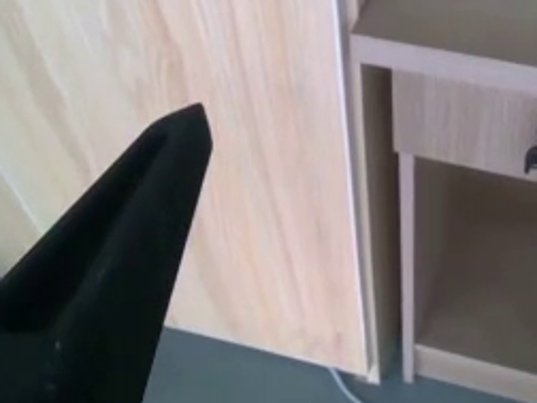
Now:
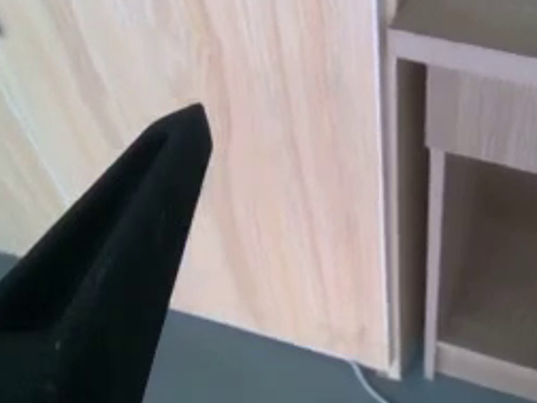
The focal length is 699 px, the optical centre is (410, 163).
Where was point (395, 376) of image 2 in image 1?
[374, 380]
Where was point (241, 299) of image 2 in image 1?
[215, 309]
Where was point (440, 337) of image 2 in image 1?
[417, 341]
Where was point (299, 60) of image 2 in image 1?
[261, 68]
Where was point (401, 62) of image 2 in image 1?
[365, 68]
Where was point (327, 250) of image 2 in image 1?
[299, 258]
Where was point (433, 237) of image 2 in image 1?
[406, 241]
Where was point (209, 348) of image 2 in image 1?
[185, 359]
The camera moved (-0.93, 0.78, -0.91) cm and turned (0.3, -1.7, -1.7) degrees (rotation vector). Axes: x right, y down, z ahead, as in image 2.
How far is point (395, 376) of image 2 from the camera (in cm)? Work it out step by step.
Match in image 1: (374, 380)
Lens distortion: small
With the camera's turn undone = (374, 380) rotated by (-0.3, 1.7, 1.7) degrees = (388, 383)
Parallax in x = 388 - 395 = -7 px, too small to triangulate
Depth by eye ≈ 102.0 cm
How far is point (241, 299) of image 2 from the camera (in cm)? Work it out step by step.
Match in image 1: (215, 309)
Lens distortion: small
With the camera's turn undone = (215, 309) rotated by (-0.3, 1.7, 1.7) degrees = (233, 306)
Parallax in x = 233 - 241 = -8 px, too small to triangulate
Depth by eye ≈ 94.9 cm
